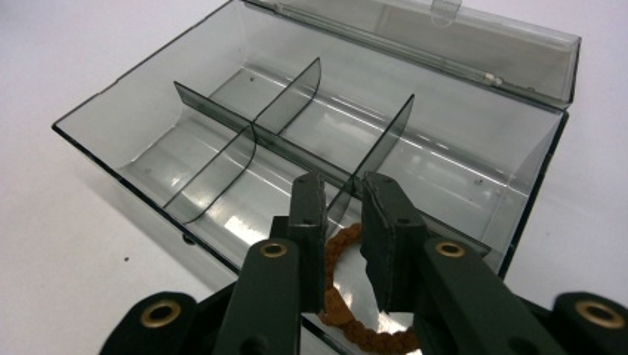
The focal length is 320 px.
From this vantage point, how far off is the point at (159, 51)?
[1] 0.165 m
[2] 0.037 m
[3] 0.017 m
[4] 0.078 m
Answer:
1
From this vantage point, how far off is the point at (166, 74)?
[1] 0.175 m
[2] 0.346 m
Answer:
1
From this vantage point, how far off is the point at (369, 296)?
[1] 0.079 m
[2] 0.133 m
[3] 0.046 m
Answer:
2
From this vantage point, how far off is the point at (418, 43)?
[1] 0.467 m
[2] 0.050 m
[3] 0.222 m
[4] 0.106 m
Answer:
3
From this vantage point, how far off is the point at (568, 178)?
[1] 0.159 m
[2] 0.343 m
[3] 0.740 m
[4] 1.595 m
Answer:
1
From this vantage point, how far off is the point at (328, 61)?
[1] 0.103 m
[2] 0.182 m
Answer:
2
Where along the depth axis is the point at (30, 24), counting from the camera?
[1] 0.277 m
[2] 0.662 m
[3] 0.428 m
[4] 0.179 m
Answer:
1
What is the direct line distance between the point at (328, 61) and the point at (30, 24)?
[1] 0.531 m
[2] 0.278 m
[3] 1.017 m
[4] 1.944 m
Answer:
2
